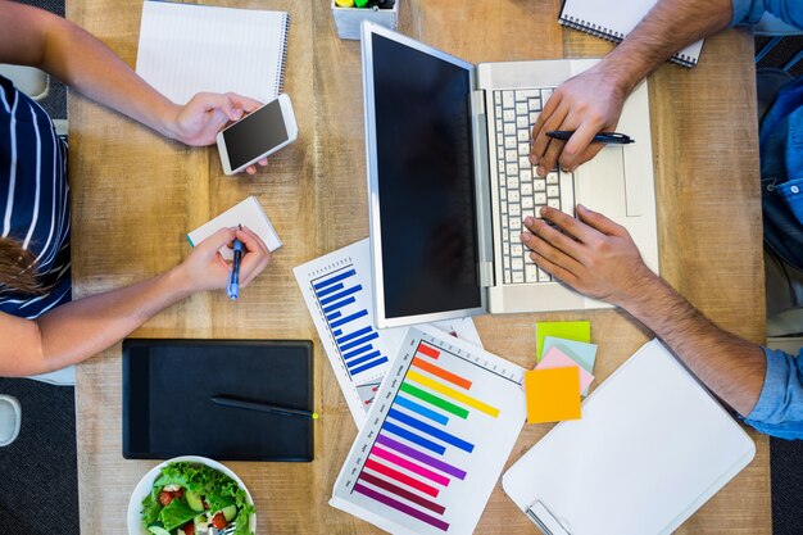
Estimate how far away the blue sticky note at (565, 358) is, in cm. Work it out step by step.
Edges: (537, 364), (594, 379)
Actual size ≈ 9.4 cm
Size in the image = sqrt((594 - 537)^2 + (379 - 364)^2) = 59 px
Focal length ≈ 580 px
Depth = focal length * actual size / size in the image = 580 * 9.4 / 59 = 92.4 cm
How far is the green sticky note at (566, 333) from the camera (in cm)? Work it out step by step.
Edges: (535, 340), (591, 340)
Actual size ≈ 9.0 cm
Size in the image = 591 - 535 = 56 px
Depth = focal length * actual size / size in the image = 580 * 9.0 / 56 = 93.2 cm
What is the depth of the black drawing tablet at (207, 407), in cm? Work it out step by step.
Edges: (121, 398), (314, 401)
Actual size ≈ 31.3 cm
Size in the image = sqrt((314 - 121)^2 + (401 - 398)^2) = 193 px
Depth = focal length * actual size / size in the image = 580 * 31.3 / 193 = 94.1 cm
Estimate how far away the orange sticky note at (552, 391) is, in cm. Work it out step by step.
Edges: (553, 367), (553, 423)
Actual size ≈ 8.8 cm
Size in the image = 423 - 367 = 56 px
Depth = focal length * actual size / size in the image = 580 * 8.8 / 56 = 91.1 cm
